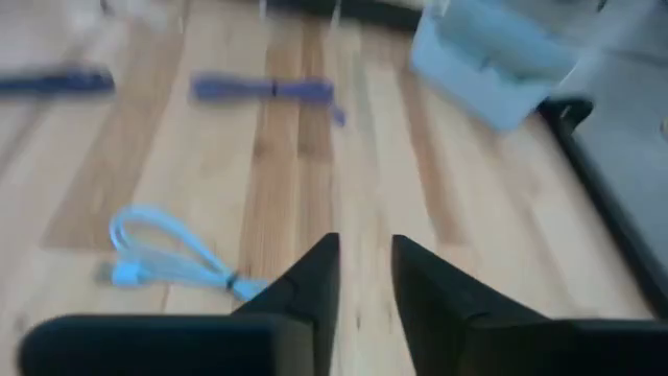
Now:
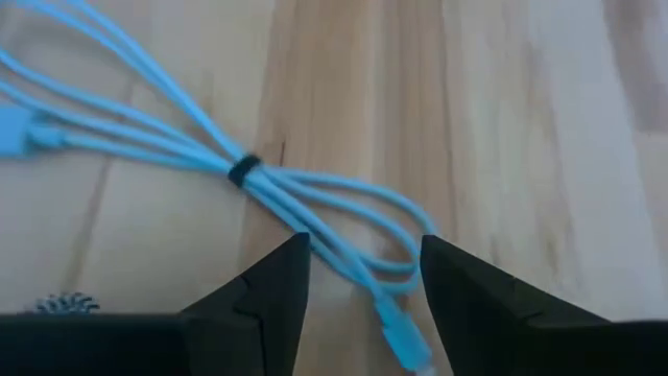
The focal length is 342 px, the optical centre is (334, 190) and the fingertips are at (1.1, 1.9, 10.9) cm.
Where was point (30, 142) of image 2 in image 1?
[139, 277]
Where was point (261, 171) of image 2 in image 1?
[240, 281]
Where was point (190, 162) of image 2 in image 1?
[206, 281]
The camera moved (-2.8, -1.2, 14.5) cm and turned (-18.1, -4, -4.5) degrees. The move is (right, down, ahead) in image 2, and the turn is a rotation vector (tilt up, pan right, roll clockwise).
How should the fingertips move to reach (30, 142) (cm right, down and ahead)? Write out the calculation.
In image 1: (139, 277)
Lens distortion: small
Without the rotation = (139, 277) rotated by (18.1, 4, 4.5) degrees = (172, 152)
Shift in x = 172 - 30 = 142 px
Pixels from centre = 172 - 334 = -162 px
Depth = (focal length * move right - pixels from centre * move ahead) / shift = (342 * (-2.8) - (-162) * 14.5) / 142 = (-957.6 - (-2349)) / 142 = 1391.4 / 142 = 9.8 cm
Right of the camera = (x - centre x) * depth / focal length = (30 - 334) * 9.8 / 342 = -8.7 cm
Down from the camera = (y - centre y) * depth / focal length = (142 - 190) * 9.8 / 342 = -1.4 cm
From the fingertips = (right, down, depth) - fingertips = (-8.7, -1.4, 9.8) - (1.1, 1.9, 10.9) = (-9.8, -3.3, -1.1) cm
Between the fingers? no
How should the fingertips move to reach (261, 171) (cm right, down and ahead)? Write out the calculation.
In image 1: (240, 281)
Lens distortion: small
Without the rotation = (240, 281) rotated by (18.1, 4, 4.5) degrees = (265, 164)
Shift in y = 164 - 171 = -7 px, too small to triangulate
Depth by eye ~ 11.2 cm
Right of the camera = (x - centre x) * depth / focal length = (261 - 334) * 11.2 / 342 = -2.4 cm
Down from the camera = (y - centre y) * depth / focal length = (171 - 190) * 11.2 / 342 = -0.6 cm
From the fingertips = (right, down, depth) - fingertips = (-2.4, -0.6, 11.2) - (1.1, 1.9, 10.9) = (-3.5, -2.5, 0.3) cm
Between the fingers? no
